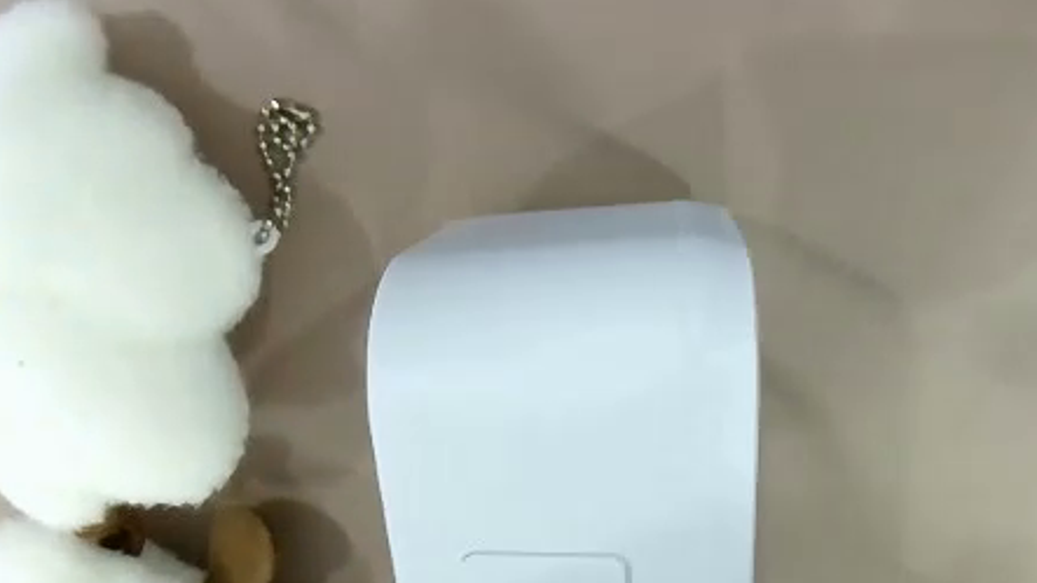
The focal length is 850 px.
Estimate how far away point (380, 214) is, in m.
0.161
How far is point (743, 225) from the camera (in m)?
0.159
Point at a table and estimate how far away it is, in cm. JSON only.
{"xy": [1000, 314], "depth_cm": 16.2}
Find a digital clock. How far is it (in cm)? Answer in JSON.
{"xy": [562, 408], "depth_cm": 9.6}
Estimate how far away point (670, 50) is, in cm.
14.7
